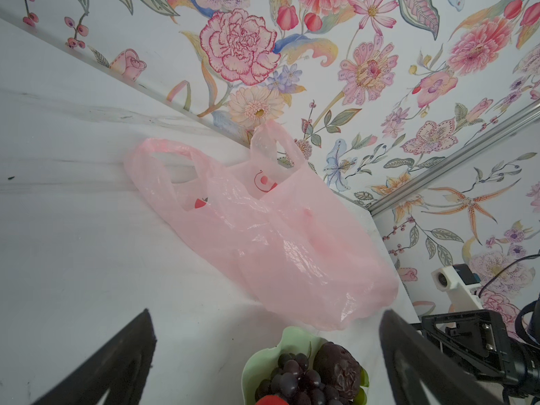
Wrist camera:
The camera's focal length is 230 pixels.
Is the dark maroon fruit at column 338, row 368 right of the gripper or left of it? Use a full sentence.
Relative to my fingers, the dark maroon fruit at column 338, row 368 is on my right.
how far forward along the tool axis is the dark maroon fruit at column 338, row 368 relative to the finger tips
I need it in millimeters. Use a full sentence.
Moving straight along its axis, the tool tip reaches the level of the dark maroon fruit at column 338, row 368 after 94 millimeters.
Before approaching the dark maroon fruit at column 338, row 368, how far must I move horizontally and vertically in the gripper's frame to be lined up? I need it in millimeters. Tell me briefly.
The gripper should go 85 millimeters right and 207 millimeters down.
